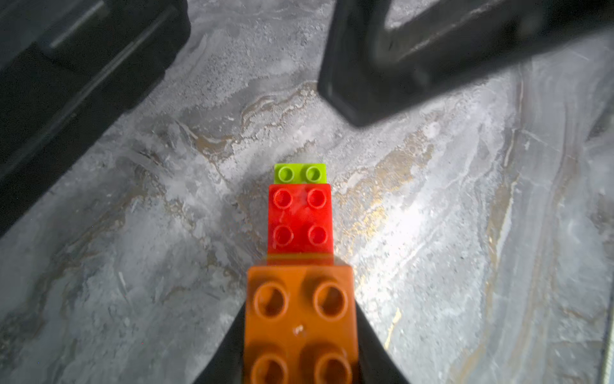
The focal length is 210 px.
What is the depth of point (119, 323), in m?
0.14
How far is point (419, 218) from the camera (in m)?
0.17
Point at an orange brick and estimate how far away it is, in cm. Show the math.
Location: (301, 341)
Endpoints: (245, 324), (356, 324)
Size in the image = 356 - 245 = 111 px
Physical size: about 3.2 cm
Distance = focal length * physical size / size in the image = 210 * 3.2 / 111 = 6.1 cm
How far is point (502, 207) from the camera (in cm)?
17.5
